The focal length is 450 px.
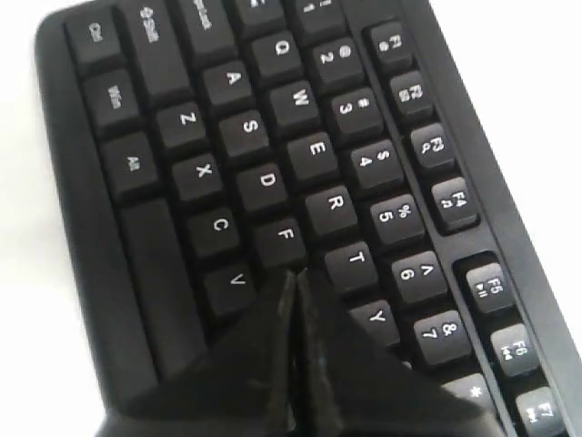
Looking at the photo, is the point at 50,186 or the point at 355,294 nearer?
the point at 355,294

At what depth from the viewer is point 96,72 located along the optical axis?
0.154 metres

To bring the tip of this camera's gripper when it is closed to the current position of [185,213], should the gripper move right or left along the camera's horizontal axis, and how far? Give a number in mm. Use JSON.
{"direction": "left", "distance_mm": 35}

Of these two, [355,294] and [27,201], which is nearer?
[355,294]

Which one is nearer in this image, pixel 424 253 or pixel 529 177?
pixel 424 253

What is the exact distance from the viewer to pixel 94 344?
0.472 ft

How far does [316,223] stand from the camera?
0.465ft

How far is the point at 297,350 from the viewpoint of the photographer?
0.330 feet

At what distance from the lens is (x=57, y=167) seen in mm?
153

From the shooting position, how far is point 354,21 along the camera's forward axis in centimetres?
15.4

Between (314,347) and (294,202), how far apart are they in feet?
0.236

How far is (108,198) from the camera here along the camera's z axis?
0.484 ft

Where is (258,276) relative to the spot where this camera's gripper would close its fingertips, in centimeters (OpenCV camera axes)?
(-1.1, -1.0, 2.1)

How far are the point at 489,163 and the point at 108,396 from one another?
0.464ft

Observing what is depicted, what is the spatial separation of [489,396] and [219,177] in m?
0.104

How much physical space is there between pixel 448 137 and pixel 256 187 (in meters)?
0.065

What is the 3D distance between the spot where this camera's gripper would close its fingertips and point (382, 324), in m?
0.031

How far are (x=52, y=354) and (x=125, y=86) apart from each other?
0.308 feet

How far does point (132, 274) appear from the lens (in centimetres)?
14.4

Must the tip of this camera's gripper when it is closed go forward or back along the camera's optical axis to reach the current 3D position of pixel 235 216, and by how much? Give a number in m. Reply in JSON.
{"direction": "forward", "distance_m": 0.024}

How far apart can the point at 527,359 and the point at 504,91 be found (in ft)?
0.316

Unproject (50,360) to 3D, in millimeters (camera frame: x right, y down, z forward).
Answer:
(-81, 55, 153)

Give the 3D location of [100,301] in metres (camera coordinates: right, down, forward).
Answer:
(-0.060, 0.032, 0.143)

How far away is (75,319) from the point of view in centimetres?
15.5

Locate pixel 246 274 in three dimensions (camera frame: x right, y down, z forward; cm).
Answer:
(-1.4, 2.3, 14.0)
